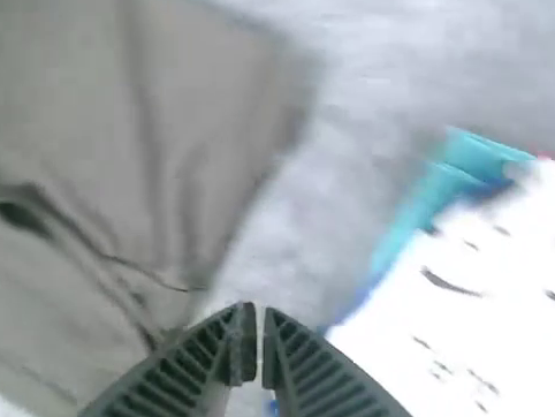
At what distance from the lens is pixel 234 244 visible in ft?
0.879

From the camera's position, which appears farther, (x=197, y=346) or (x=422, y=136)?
(x=422, y=136)

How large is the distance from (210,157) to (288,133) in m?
0.041

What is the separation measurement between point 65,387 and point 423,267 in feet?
0.620

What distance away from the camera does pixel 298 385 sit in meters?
0.102

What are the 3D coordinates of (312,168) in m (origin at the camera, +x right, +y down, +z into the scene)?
(0.018, -0.020, 0.269)

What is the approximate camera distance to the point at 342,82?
267mm

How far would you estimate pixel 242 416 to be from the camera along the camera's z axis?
278 millimetres

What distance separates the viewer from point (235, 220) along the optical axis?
0.876 feet

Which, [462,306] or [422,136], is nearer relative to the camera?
[462,306]

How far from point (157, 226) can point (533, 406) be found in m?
0.191

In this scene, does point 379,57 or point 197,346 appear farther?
point 379,57

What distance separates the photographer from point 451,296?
0.221 metres

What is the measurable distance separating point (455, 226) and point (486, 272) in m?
0.027

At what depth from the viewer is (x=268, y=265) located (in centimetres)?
27.1

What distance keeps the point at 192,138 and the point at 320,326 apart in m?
0.118

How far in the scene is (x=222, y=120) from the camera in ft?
0.863

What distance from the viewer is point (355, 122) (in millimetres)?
270

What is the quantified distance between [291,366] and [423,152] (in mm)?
192

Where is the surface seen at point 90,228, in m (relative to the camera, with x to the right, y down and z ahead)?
(-0.092, 0.010, 0.258)

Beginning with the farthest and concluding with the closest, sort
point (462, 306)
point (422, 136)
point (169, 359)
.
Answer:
point (422, 136)
point (462, 306)
point (169, 359)

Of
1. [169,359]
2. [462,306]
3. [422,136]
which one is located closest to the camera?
[169,359]

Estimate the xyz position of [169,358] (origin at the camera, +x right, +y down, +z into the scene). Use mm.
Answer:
(-22, 31, 108)
